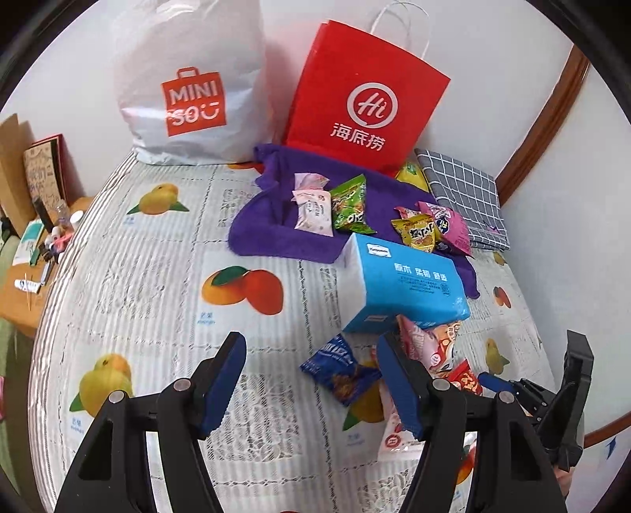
The estimated depth of the purple cloth at <272, 233> from the camera is 24.7 centimeters.
From where the picture was taken, the spot at <397, 76> is about 26.2 centimeters away.
The fruit-print tabletop at <158, 276> sits 20.9 centimeters from the camera.
In camera coordinates, the spot at <348, 427> has a depth of 18.1 centimeters.
As far as I can tell, the blue tissue pack at <410, 284> is 22.6 centimeters from the camera.
Between the spot at <492, 371> and the dark blue snack packet at <339, 367>, the one closer to the camera is the dark blue snack packet at <339, 367>.
